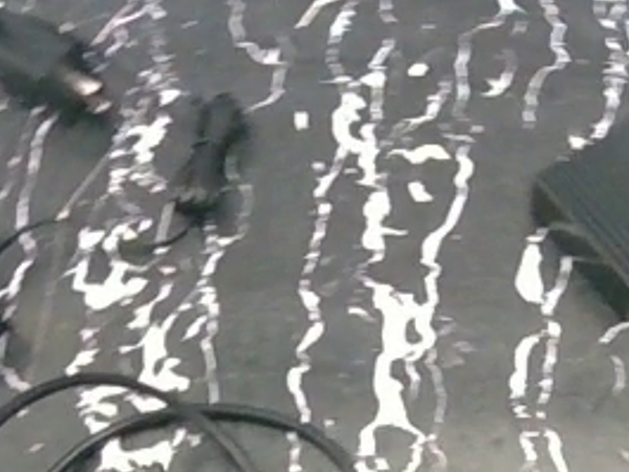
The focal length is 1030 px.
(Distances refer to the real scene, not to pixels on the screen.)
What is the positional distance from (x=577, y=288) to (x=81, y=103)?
0.244 m

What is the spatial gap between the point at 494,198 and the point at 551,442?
0.115 m

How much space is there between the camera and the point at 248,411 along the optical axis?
0.412m

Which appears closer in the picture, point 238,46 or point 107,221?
point 107,221

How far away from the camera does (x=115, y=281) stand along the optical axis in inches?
18.10

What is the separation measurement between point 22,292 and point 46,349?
1.26 inches

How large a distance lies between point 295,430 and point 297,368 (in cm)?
2.8

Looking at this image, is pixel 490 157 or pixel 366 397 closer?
pixel 366 397

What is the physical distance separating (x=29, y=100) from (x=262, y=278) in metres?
0.157

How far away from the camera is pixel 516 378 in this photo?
40.1 cm

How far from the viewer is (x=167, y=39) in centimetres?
52.8

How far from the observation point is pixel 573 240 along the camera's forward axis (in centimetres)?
42.7

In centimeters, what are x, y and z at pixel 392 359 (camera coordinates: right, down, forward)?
(3.2, 5.0, 41.6)

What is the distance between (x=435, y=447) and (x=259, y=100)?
0.631 ft

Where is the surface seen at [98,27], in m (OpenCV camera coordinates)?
(-0.104, -0.101, 0.540)

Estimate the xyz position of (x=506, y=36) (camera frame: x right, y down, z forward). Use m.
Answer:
(0.092, -0.093, 0.491)

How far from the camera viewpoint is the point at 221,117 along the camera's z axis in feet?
1.578

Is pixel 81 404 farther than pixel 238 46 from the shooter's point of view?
No

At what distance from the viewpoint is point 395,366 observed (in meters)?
0.414

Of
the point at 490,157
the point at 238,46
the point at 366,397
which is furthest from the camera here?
the point at 238,46

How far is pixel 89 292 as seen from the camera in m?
0.459

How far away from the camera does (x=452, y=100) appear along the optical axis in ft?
1.568

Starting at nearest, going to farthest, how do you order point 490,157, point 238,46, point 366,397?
point 366,397, point 490,157, point 238,46
